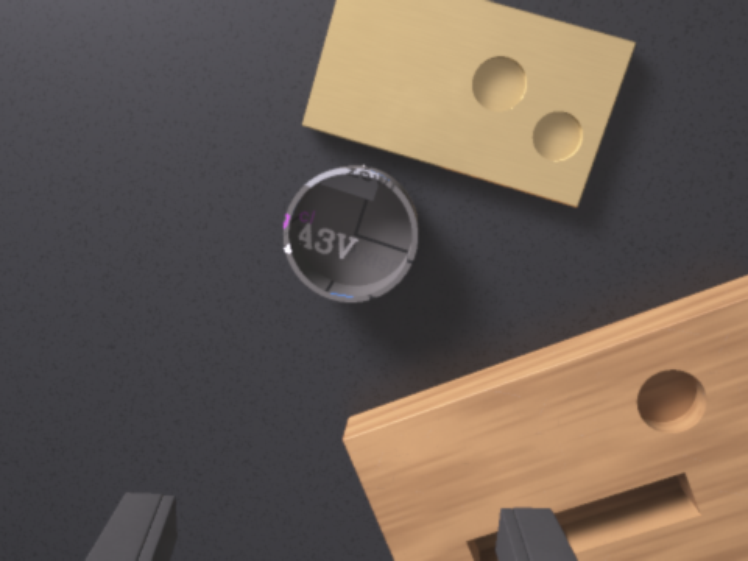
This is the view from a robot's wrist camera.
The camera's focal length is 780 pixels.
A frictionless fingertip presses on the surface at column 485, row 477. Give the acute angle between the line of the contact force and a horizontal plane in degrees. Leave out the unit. 90
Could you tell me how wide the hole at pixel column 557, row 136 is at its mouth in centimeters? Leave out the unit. 2.1
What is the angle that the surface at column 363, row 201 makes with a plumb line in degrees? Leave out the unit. 90
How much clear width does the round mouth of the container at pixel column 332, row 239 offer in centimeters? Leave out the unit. 5.3
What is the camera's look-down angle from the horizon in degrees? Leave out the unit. 79
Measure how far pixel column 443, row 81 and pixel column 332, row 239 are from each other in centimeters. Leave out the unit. 8.5
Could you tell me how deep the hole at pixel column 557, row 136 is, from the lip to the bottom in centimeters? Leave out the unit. 0.6
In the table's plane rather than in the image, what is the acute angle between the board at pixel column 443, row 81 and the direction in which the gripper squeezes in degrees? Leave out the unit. 15
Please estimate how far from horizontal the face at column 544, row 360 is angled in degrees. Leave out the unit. 89
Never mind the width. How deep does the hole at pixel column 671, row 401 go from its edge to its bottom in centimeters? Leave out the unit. 1.3
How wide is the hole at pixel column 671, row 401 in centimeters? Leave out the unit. 2.8
